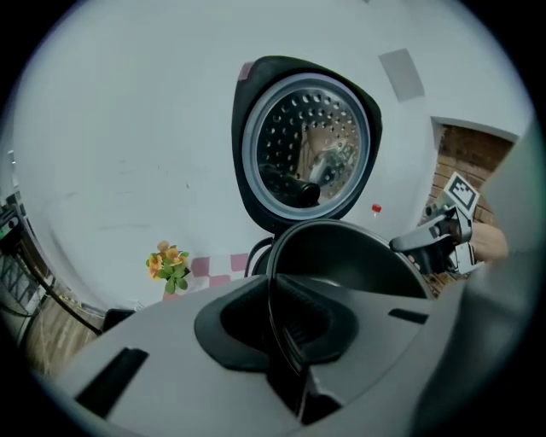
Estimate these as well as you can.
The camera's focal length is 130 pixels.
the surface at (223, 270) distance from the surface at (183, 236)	16.8cm
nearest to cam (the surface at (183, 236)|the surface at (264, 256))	the surface at (264, 256)
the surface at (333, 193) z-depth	23.7cm
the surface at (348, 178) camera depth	22.9cm
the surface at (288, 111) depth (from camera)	13.8cm
